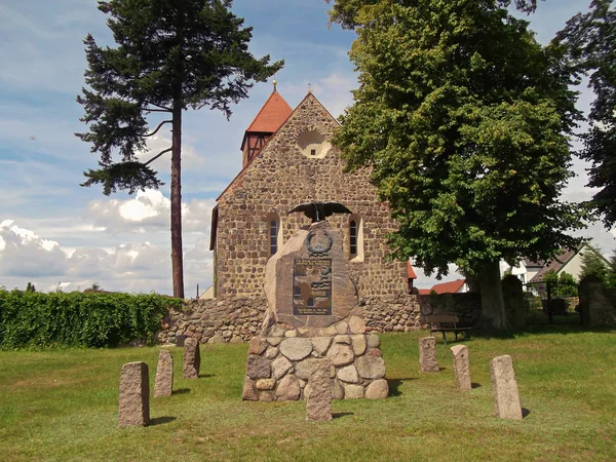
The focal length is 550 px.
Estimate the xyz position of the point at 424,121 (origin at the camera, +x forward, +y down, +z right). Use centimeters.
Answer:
(1683, -337, 359)

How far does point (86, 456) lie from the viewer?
6.66m

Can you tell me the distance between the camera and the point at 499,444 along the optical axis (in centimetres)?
674

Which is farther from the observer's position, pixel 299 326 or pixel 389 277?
pixel 389 277

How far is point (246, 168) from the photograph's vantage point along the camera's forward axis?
2333cm

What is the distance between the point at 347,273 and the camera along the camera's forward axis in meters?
9.98

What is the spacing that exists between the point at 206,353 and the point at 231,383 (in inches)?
230

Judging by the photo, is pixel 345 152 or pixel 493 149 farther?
pixel 345 152

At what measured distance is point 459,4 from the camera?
17.1 m

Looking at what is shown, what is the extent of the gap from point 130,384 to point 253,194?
1568 centimetres

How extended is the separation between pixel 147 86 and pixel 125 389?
18.6m

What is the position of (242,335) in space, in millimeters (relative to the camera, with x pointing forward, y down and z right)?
(21016, 4006, -2506)

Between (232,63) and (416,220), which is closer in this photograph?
(416,220)

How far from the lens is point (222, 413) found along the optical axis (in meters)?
8.69

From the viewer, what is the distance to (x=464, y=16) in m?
17.3

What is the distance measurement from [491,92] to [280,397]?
13.0 metres

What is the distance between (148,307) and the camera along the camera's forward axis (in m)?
20.0

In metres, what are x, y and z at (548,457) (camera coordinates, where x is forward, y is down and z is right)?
(6.29, 2.60, 2.77)

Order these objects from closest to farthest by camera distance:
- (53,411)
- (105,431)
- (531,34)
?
(105,431), (53,411), (531,34)

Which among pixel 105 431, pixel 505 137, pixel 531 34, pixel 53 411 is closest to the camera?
pixel 105 431

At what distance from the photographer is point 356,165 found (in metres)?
20.0

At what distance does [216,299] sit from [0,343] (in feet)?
24.5

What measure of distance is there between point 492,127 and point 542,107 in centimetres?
233
